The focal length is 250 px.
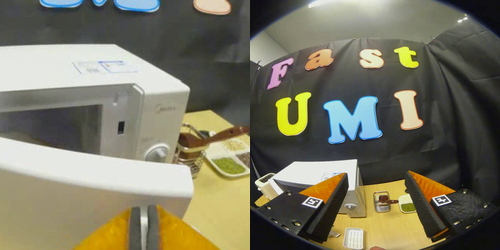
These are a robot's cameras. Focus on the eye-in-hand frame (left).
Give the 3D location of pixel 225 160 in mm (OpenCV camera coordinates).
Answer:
(266, 113, 609)

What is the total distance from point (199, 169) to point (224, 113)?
1.612 feet

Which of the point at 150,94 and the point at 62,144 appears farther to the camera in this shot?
the point at 62,144

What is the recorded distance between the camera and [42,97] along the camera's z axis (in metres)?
0.285

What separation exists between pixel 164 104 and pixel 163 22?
515 millimetres

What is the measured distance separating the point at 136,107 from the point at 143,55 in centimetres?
48.0

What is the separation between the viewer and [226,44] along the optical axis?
2.706 ft

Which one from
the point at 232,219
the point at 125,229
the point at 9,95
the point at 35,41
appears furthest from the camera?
the point at 35,41

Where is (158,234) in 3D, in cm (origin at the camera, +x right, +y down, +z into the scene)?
(1.5, 6.3, 11.0)

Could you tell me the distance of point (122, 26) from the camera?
677 mm

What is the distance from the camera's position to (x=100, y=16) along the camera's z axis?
0.634 meters

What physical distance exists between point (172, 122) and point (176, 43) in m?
0.522

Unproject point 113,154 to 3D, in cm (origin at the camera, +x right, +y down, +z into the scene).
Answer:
(-1.8, 5.5, 39.7)

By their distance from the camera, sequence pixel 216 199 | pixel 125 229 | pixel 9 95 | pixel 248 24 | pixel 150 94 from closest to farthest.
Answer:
pixel 125 229, pixel 9 95, pixel 150 94, pixel 216 199, pixel 248 24

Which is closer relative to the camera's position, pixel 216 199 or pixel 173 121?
pixel 173 121

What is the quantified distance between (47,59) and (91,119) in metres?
0.140

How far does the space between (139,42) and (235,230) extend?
647mm

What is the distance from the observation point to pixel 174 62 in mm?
797

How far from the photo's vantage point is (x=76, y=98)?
1.004 ft

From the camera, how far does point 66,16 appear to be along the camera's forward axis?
597 millimetres

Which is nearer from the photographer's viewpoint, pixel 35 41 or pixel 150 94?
pixel 150 94

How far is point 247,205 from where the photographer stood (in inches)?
18.64

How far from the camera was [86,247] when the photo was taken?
0.333 feet
